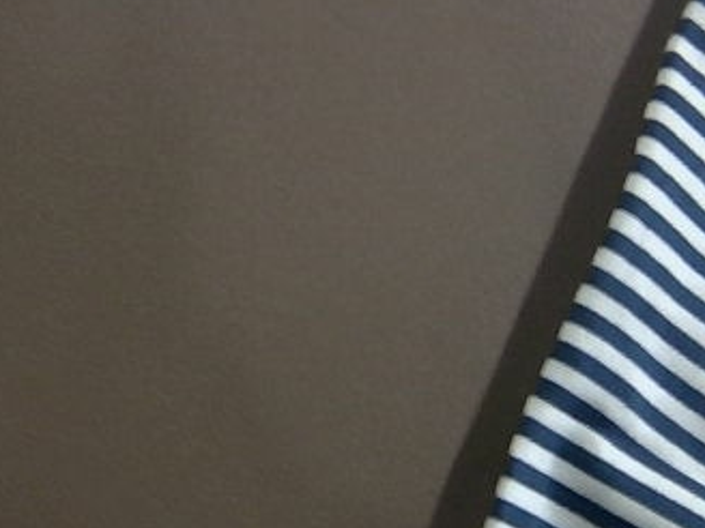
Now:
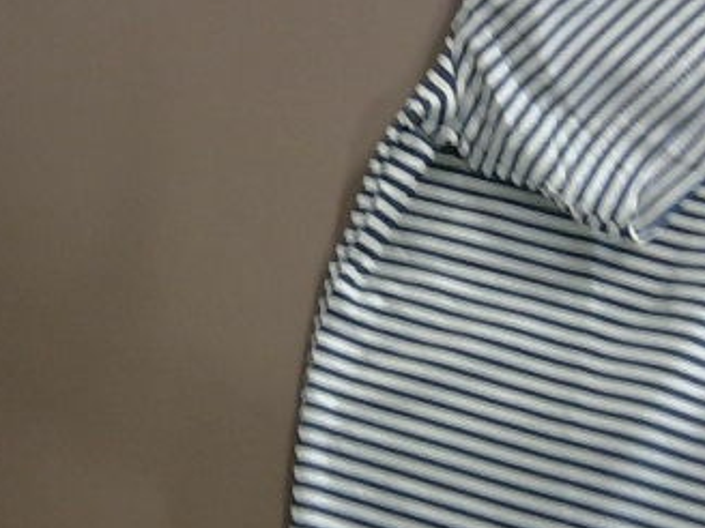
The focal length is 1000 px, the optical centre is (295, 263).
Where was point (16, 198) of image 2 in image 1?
out of view
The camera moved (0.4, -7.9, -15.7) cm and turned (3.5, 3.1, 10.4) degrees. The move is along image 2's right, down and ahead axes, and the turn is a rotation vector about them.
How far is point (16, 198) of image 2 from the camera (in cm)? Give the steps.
In image 1: out of view, so can't triangulate
Depth by eye: about 34.4 cm
